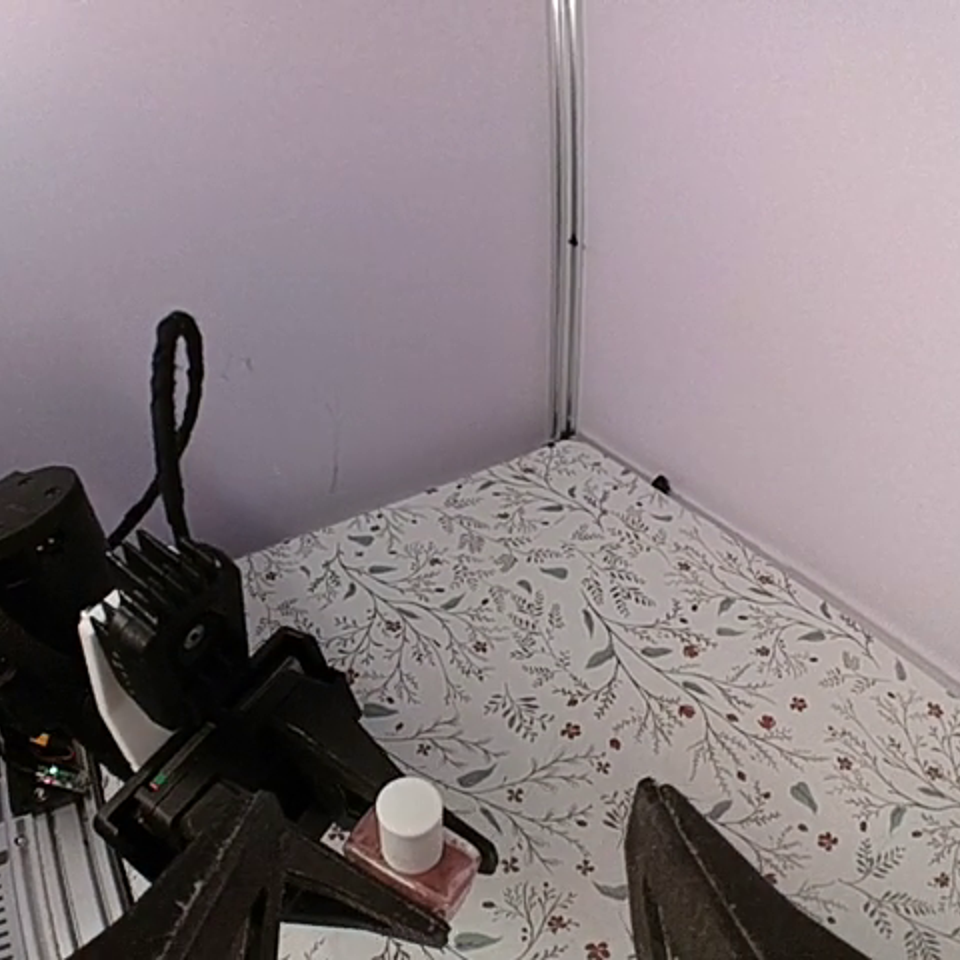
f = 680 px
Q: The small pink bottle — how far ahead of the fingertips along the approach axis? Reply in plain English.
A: Measured along the approach axis, the fingertips are short of the small pink bottle by 30 mm.
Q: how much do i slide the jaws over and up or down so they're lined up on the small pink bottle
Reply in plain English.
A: In its own frame, the gripper should go toward the small pink bottle by 10 mm left and 49 mm down.
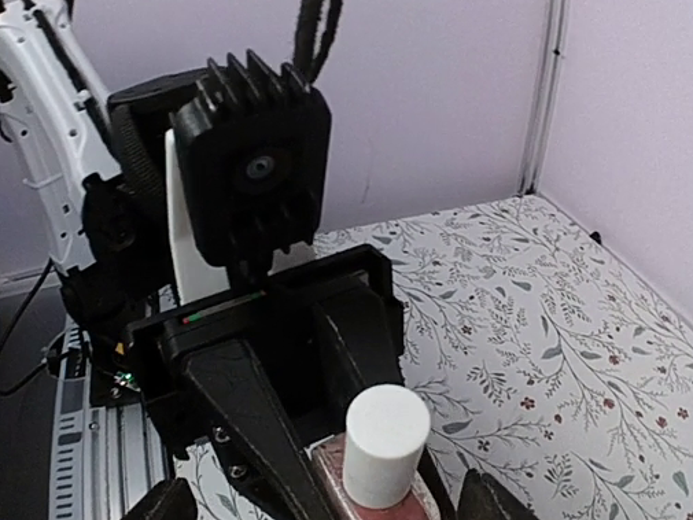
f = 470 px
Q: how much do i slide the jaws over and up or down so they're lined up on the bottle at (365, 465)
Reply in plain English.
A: In its own frame, the gripper should go toward the bottle at (365, 465) by 8 mm right and 19 mm up.
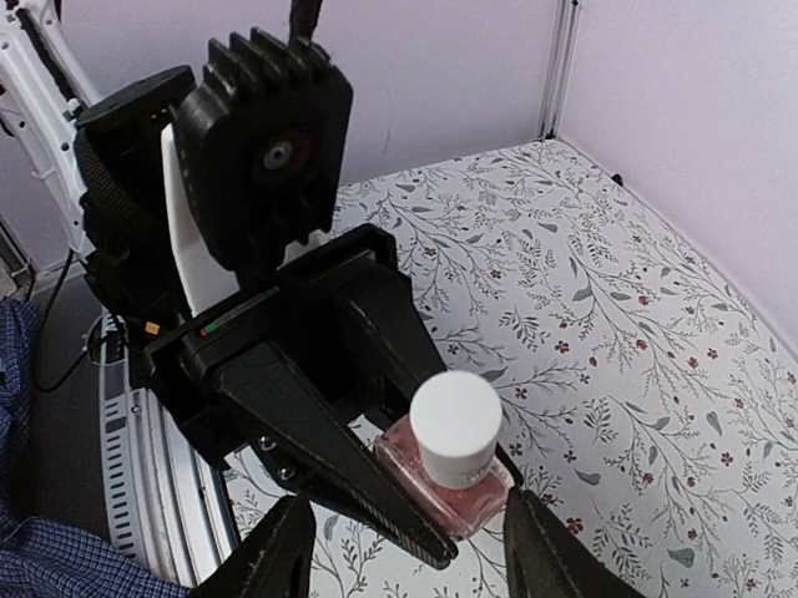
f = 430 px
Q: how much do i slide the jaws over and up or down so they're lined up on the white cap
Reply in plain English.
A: In its own frame, the gripper should go toward the white cap by 8 mm right and 42 mm up.
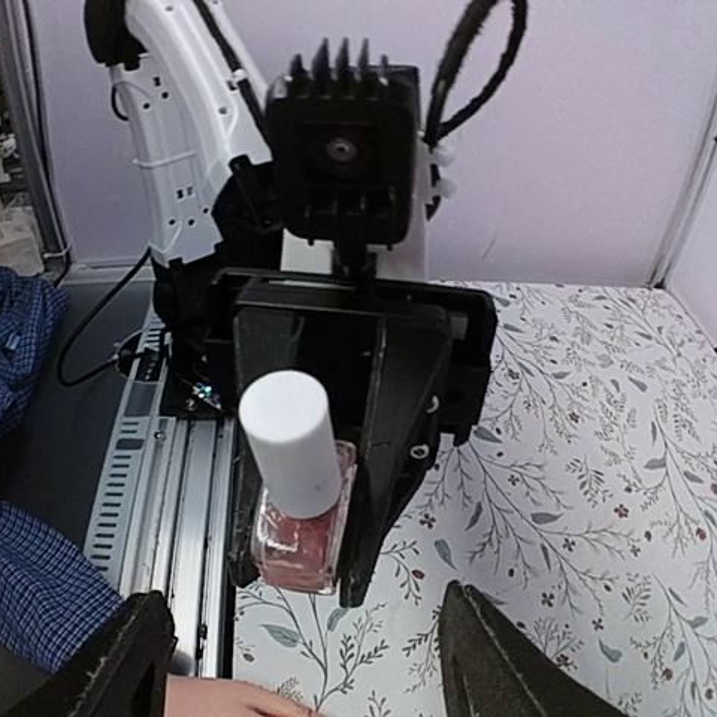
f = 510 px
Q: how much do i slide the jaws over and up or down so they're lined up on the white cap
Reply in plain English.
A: In its own frame, the gripper should go toward the white cap by 3 mm left and 43 mm up.
